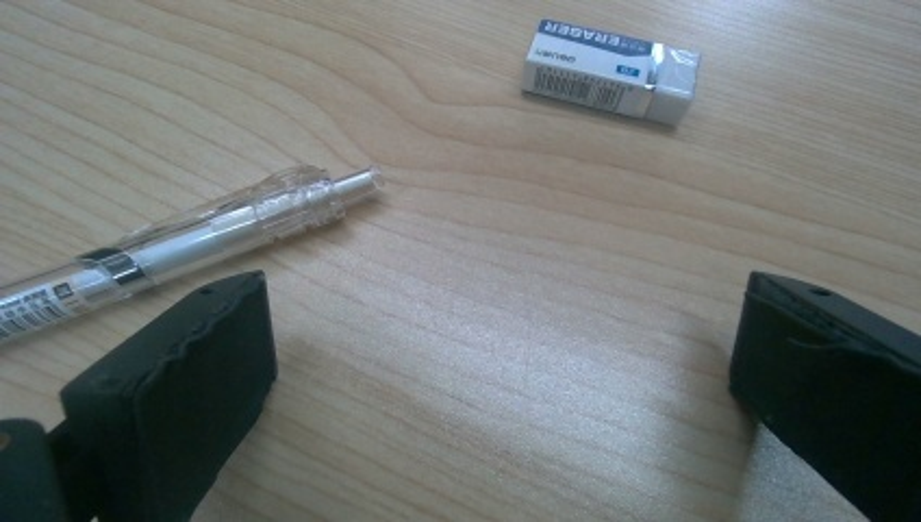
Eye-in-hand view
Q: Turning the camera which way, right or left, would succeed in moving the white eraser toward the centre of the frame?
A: right
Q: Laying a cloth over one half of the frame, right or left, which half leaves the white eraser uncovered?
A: left
